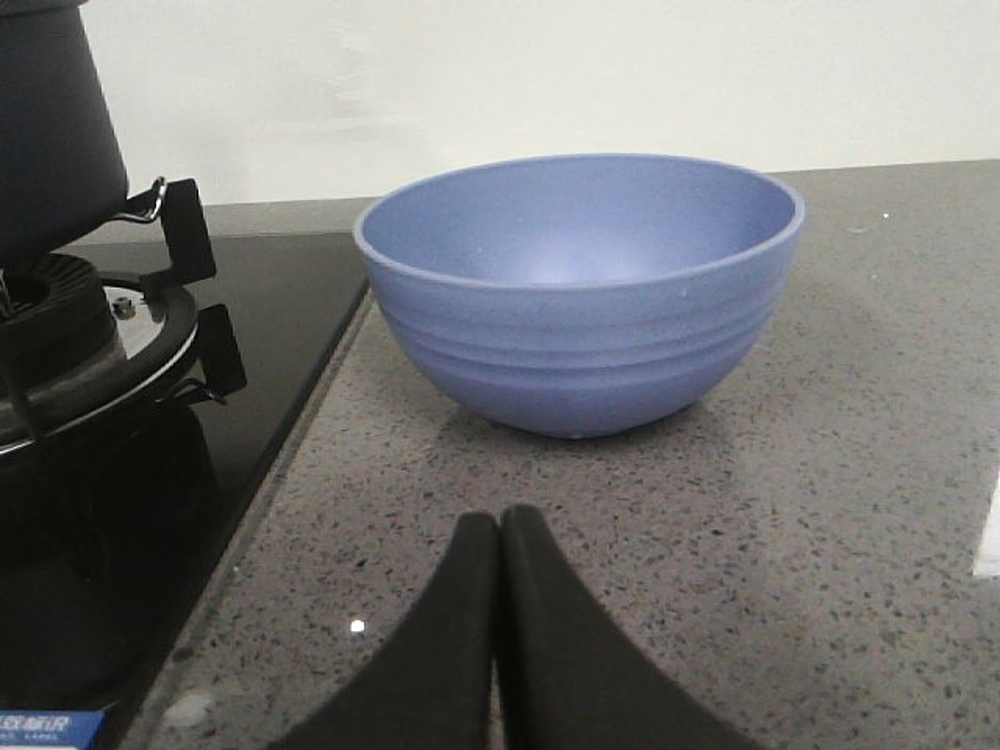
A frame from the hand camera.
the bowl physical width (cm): 12.1
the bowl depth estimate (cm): 19.8
